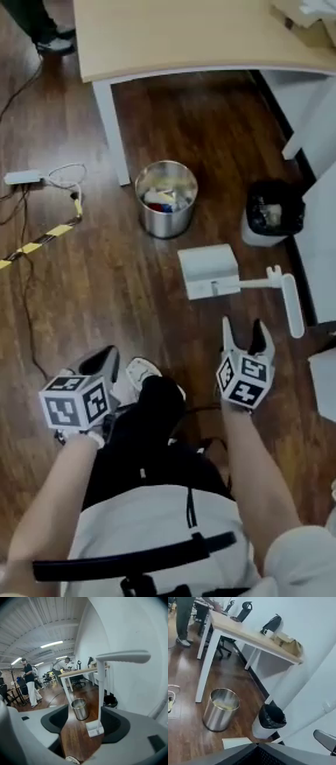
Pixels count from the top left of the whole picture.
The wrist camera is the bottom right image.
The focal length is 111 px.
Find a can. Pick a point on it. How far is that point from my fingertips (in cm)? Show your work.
Where the fingertips would meet: at (267, 736), depth: about 11.0 cm
Can: at (220, 709), depth: about 74.0 cm
Ahead = object depth - fingertip depth = 74.0 - 11.0 = 63.0 cm
Right of the fingertips: about -27.8 cm
Down from the fingertips: about 11.5 cm
Distance = sqrt(ahead^2 + right^2 + down^2) = sqrt(63.0^2 + (-27.8)^2 + 11.5^2) = 69.8 cm
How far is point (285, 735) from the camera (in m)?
0.48
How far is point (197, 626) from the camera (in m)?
2.94
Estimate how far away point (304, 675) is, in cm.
119.8
